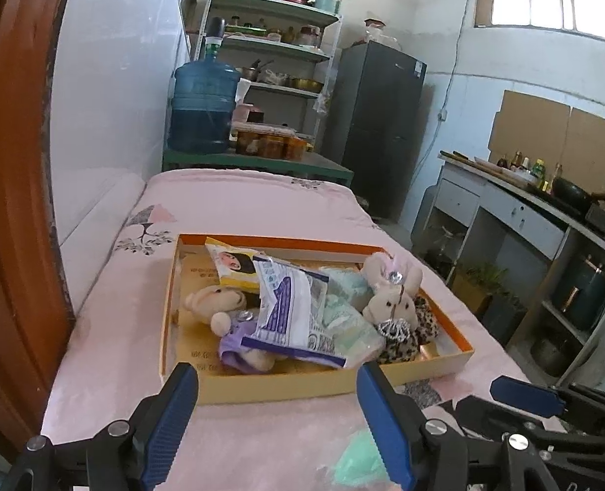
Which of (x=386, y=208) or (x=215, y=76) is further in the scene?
(x=386, y=208)

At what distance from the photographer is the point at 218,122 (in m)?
1.12

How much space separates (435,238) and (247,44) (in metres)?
1.86

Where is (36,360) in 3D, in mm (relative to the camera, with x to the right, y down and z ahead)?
(-215, 85, 161)

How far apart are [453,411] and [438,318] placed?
11.7 cm

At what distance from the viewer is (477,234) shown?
1.37 m

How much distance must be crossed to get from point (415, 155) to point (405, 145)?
144 millimetres

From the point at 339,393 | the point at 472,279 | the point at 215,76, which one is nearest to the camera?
the point at 339,393

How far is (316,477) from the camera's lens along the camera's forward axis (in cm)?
15.3

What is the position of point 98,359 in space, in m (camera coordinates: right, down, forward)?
(-0.169, 0.090, 0.196)

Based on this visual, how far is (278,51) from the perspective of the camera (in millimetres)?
1994

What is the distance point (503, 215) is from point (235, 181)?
1.17 m

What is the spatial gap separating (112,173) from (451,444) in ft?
1.60

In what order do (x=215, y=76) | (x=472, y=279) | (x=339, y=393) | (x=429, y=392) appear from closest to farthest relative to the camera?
(x=339, y=393)
(x=429, y=392)
(x=215, y=76)
(x=472, y=279)

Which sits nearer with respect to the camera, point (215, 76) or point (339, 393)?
point (339, 393)

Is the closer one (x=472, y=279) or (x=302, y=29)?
(x=472, y=279)

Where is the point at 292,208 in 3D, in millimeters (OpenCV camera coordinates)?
(-20, -78, 640)

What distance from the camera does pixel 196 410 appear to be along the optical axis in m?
0.18

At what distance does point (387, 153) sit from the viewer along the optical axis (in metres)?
2.31

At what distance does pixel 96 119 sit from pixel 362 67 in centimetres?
211.2

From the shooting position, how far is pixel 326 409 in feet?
0.68

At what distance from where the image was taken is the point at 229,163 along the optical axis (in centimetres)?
113.7

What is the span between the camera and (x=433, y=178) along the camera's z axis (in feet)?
7.44
